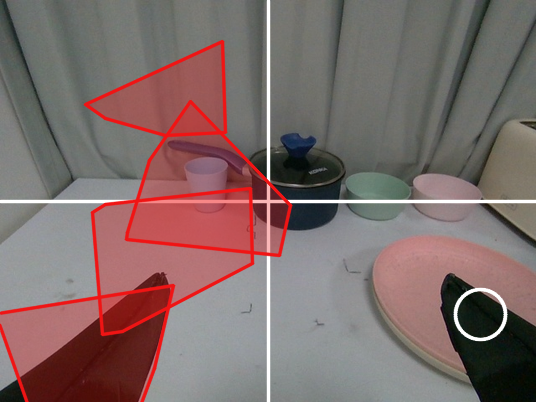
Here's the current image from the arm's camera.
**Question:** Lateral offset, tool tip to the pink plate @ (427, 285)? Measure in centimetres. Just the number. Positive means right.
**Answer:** +20.8

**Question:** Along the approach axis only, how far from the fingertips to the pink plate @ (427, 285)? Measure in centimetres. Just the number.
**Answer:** 25.8

